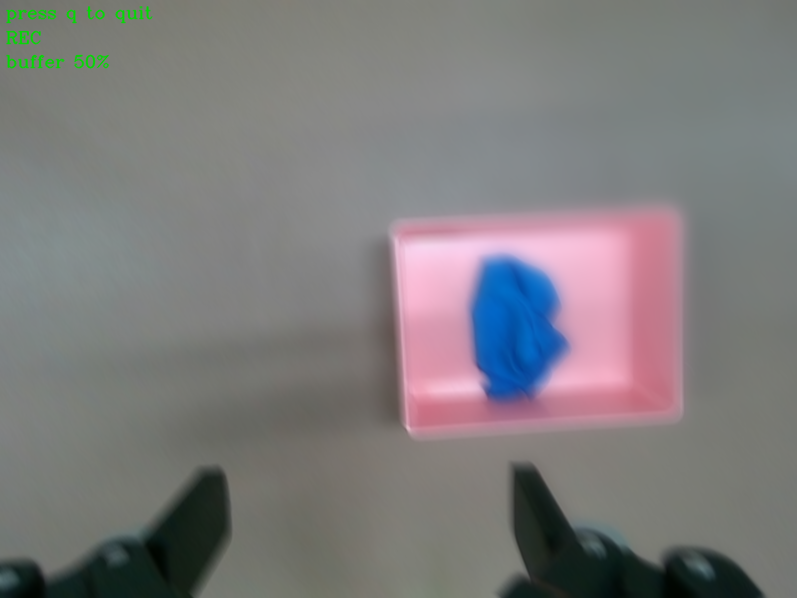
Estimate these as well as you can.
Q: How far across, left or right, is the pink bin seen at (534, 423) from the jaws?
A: right 6.5in
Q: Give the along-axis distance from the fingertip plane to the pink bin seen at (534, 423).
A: 14.5in
